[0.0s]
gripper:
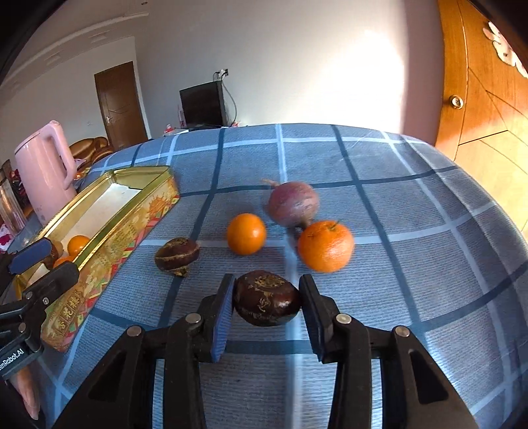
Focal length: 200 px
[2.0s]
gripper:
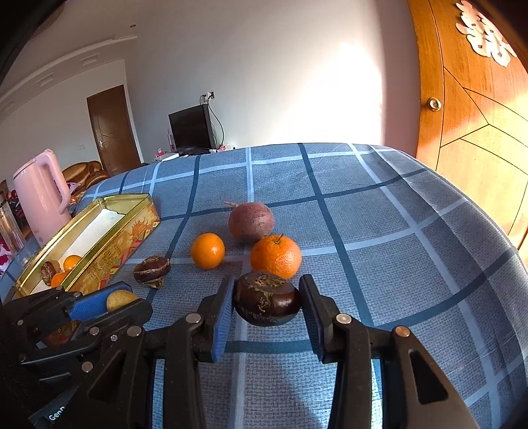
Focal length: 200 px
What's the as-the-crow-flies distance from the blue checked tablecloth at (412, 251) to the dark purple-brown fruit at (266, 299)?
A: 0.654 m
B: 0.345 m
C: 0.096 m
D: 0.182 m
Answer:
D
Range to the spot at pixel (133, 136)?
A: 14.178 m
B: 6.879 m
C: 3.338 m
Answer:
C
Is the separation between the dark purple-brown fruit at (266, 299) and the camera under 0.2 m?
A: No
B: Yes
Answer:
B
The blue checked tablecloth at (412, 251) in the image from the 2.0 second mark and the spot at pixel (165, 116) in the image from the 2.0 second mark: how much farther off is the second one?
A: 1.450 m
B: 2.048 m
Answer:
B
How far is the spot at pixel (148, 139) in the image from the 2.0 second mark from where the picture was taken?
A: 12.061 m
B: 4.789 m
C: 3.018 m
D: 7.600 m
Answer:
C
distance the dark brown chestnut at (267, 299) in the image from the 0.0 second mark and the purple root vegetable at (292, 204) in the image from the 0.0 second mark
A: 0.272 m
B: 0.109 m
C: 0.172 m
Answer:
B
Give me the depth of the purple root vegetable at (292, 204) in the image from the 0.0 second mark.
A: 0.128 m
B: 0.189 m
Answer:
B
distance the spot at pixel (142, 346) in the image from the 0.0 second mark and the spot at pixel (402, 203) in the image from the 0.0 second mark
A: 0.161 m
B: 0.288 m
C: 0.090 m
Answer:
B
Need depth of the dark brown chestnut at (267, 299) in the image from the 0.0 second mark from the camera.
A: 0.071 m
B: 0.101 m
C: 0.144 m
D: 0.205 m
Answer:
B
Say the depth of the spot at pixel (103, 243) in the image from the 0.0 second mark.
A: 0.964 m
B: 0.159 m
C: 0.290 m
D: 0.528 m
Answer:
B
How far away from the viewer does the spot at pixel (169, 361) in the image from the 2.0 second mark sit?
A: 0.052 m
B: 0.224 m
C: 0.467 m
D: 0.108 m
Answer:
A
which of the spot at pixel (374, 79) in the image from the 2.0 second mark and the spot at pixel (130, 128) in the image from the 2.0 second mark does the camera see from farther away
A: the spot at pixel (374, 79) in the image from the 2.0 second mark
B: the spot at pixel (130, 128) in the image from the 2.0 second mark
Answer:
B
